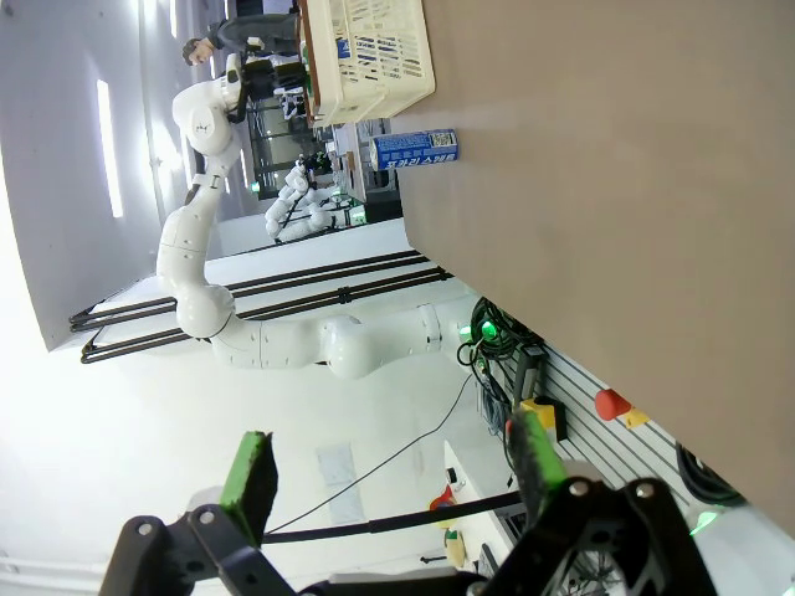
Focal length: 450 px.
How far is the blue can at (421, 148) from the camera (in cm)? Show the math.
True size ≈ 13.7 cm
Edges: (370, 154), (457, 144)
Size in pixels = √((457 - 370)² + (154 - 144)²) = 88 px
Depth = focal length · true size / size in pixels = 450 · 13.7 / 88 = 70.1 cm
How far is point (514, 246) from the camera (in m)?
0.560
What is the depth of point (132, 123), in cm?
305.7
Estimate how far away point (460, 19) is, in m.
0.546
